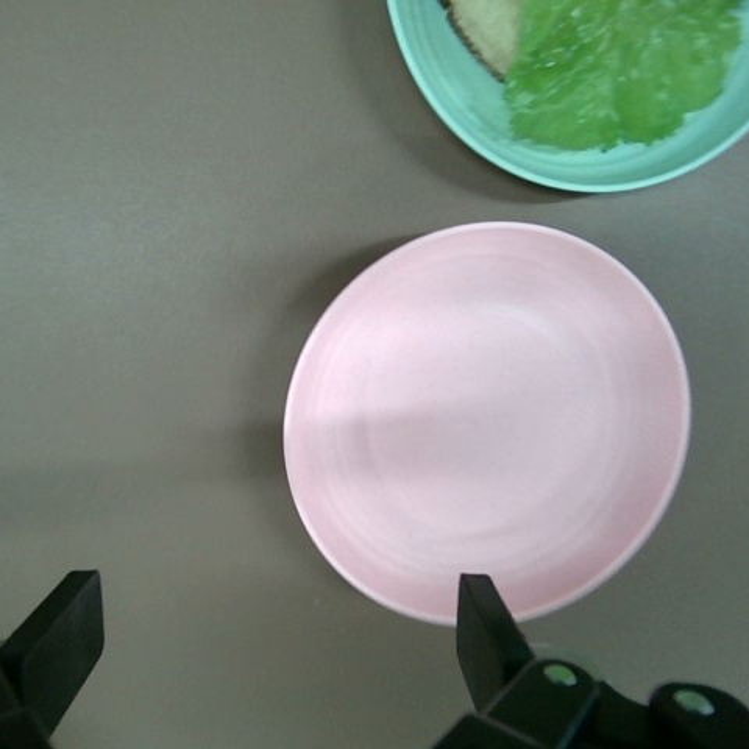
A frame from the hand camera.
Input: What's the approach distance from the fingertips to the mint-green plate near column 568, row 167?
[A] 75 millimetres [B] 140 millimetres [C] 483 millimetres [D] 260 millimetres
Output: B
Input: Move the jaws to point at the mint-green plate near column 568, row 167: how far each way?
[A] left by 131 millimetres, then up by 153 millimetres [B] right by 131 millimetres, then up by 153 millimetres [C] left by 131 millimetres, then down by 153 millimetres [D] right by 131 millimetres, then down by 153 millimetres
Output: B
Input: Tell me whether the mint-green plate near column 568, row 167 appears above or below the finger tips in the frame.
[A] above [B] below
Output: A
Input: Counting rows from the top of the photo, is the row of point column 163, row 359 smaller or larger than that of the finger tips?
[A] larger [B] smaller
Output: B
